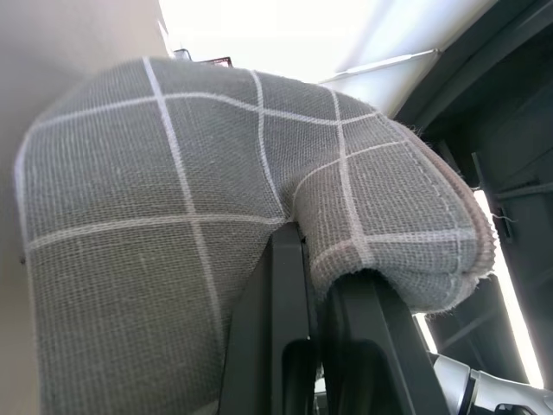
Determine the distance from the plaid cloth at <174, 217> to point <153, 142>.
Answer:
2.2 cm.
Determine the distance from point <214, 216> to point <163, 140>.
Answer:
2.5 cm.
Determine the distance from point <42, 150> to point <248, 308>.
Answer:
6.4 cm.
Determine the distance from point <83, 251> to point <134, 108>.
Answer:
4.2 cm.
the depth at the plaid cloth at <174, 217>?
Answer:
8.1 cm.
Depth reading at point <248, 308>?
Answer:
6.4 cm.
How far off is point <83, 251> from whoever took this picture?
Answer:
7.2 cm.
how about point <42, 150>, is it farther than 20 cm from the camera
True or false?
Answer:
False.
